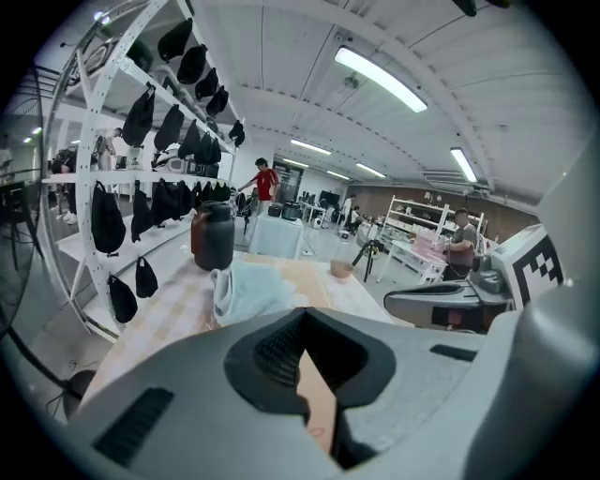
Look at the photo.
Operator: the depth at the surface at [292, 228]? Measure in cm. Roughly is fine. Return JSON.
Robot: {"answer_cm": 182}
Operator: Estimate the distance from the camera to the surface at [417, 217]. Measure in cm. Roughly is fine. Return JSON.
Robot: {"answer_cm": 351}
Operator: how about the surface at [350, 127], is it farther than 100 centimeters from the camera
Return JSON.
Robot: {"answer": true}
